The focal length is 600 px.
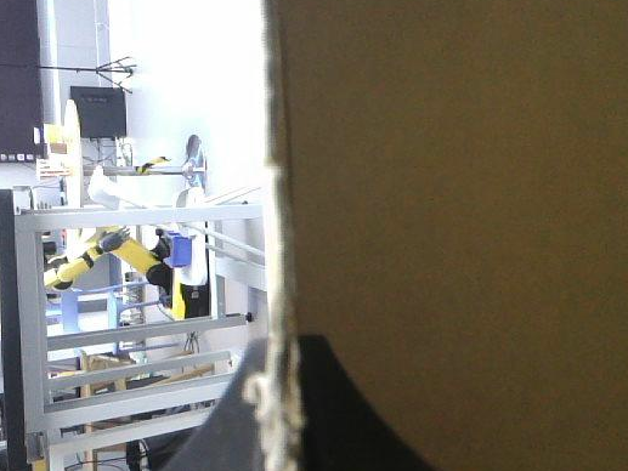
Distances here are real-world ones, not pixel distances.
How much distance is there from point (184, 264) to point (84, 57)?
8.465 ft

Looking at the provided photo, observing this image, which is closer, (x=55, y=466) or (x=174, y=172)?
(x=55, y=466)

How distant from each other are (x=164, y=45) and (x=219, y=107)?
110.1 centimetres

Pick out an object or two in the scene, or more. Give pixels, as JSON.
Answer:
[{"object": "metal-framed rack", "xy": [143, 392]}]

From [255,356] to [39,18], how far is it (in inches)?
203.36

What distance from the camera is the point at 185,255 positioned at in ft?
9.708

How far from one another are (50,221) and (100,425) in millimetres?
734

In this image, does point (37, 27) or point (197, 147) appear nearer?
point (197, 147)

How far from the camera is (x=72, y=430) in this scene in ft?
6.147

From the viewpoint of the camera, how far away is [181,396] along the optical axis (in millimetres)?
1967

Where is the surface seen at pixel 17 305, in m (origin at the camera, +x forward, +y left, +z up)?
(1.521, 0.761, -0.180)

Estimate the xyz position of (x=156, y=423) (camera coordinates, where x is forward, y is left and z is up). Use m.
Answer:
(1.973, 0.520, -0.618)

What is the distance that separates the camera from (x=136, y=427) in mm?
1924

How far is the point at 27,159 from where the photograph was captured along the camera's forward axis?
452.6 cm

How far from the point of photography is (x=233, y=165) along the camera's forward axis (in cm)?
295.8

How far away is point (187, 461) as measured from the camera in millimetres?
76

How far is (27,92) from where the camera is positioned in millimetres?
4494

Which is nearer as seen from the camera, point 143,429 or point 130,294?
point 143,429
